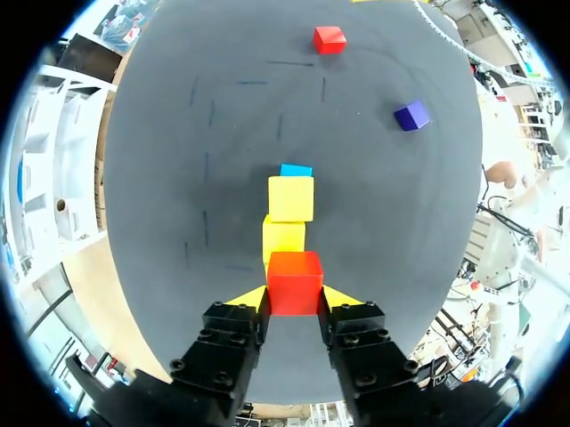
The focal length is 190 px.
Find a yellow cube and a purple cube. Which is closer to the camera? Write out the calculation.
Yellow cube: pixel (291, 193), depth ≈ 12.4 cm
Purple cube: pixel (412, 117), depth ≈ 16.7 cm
Depths: 12.4 < 16.7
Closer: yellow cube
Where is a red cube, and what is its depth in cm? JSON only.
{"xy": [294, 271], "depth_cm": 10.3}
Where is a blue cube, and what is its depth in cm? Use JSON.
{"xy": [288, 169], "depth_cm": 20.0}
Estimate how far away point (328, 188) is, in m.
0.214
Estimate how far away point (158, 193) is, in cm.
20.2
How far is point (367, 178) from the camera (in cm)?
21.3
